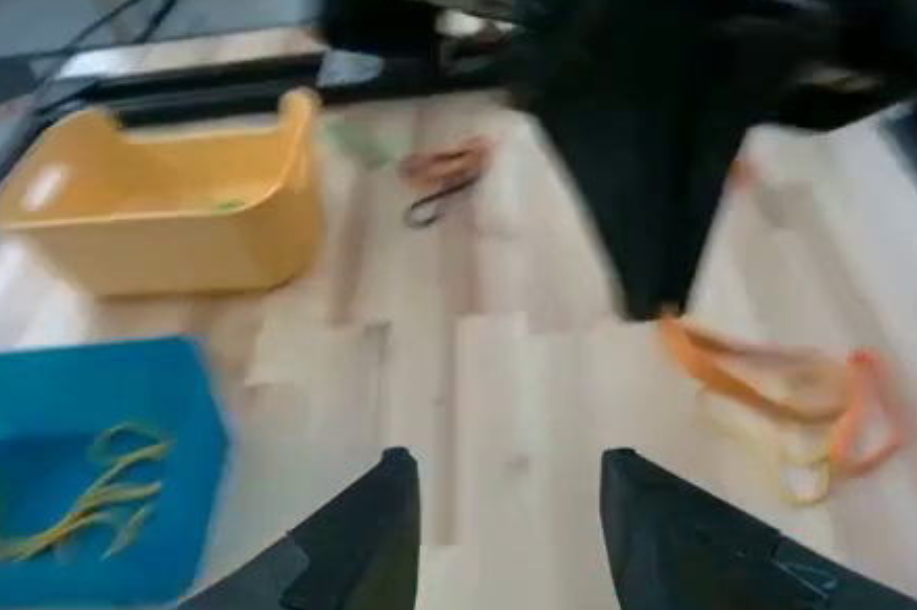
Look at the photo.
Question: Relative to the yellow basket seen at (232, 218), tell me if the blue basket seen at (11, 412) is right or left in the image.
(A) right
(B) left
Answer: (B) left

Question: Which direction in the image, down or up, should the yellow basket seen at (232, 218) be moved toward the blue basket seen at (11, 412)?
(A) up
(B) down
Answer: (B) down

